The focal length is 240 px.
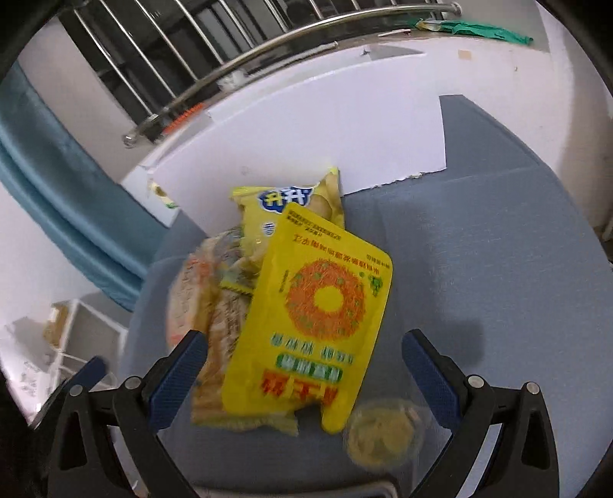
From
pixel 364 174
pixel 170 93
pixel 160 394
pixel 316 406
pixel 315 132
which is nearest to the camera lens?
pixel 160 394

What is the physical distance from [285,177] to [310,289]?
4.79 inches

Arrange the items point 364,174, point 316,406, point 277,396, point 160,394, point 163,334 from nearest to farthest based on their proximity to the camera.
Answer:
point 160,394 → point 277,396 → point 316,406 → point 364,174 → point 163,334

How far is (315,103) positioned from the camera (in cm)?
14.5

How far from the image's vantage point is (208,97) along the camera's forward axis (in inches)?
29.81

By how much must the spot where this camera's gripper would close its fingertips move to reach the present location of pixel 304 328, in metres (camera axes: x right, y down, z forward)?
(0.000, -0.003, -0.011)

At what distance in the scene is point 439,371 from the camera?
6.8cm

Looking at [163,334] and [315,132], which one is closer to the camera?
[315,132]

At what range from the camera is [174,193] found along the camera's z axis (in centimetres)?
21.6

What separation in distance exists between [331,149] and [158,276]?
286 millimetres

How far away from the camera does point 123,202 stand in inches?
19.96

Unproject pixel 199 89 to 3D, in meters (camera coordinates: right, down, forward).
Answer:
(-0.384, -0.658, 0.644)

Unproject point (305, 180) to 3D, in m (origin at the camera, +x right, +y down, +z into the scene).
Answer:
(0.004, -0.076, 0.205)

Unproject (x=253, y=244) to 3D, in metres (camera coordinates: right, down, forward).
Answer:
(-0.032, -0.013, 0.154)

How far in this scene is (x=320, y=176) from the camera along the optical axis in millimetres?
201

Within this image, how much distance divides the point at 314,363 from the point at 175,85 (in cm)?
104.3

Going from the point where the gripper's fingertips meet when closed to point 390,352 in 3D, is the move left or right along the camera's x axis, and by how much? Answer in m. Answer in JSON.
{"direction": "right", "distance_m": 0.053}

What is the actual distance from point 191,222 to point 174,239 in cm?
3.9

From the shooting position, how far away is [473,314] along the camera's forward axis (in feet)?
0.38

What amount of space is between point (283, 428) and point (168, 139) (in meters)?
0.56

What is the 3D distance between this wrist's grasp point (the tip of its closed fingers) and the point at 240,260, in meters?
0.07

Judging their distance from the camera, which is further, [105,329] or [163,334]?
[105,329]

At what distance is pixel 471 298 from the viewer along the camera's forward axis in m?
0.12

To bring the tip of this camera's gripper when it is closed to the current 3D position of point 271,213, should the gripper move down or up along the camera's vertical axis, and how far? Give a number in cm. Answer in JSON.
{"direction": "up", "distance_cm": 7.0}

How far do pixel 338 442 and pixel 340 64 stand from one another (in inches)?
16.55

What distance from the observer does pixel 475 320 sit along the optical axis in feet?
0.37

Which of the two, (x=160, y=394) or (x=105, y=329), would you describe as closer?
(x=160, y=394)
